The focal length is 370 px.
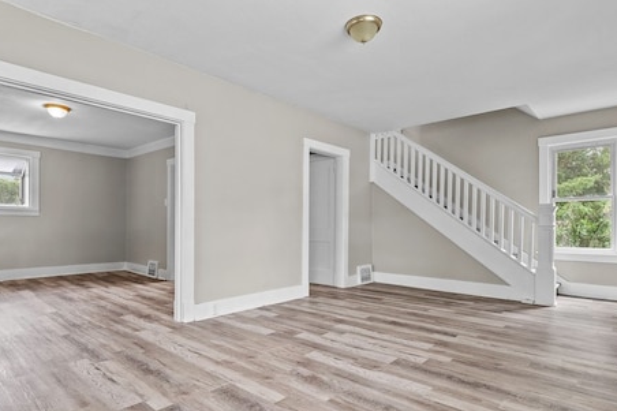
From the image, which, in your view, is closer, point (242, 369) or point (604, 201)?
point (242, 369)

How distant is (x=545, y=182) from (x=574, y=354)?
3.30 metres

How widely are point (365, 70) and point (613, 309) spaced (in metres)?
3.88

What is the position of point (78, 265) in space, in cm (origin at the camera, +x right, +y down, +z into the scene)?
(-430, 114, 687)

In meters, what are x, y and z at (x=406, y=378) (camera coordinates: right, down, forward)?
(0.60, 1.07, 2.22)

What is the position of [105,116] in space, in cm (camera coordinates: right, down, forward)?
(-285, -124, 528)

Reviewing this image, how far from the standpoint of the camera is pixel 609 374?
2300 mm

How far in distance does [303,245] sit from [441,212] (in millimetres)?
2087

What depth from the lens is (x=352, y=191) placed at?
572 centimetres

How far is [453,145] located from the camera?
627cm

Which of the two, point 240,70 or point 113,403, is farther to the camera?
point 240,70

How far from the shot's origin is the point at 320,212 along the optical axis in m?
5.85

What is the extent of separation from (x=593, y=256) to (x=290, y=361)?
15.1 ft

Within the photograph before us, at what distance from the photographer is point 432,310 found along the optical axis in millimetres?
4011

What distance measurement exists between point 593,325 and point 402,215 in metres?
2.81

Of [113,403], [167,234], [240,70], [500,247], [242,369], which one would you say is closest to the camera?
[113,403]

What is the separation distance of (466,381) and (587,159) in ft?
14.5

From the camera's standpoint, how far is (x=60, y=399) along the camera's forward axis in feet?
6.41

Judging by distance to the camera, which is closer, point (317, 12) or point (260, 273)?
point (317, 12)

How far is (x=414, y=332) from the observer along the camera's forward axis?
10.4ft

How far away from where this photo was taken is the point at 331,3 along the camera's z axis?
2562mm

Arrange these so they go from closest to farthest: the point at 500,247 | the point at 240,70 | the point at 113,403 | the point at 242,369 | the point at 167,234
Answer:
the point at 113,403 < the point at 242,369 < the point at 240,70 < the point at 500,247 < the point at 167,234

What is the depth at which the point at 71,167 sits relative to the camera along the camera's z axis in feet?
22.6
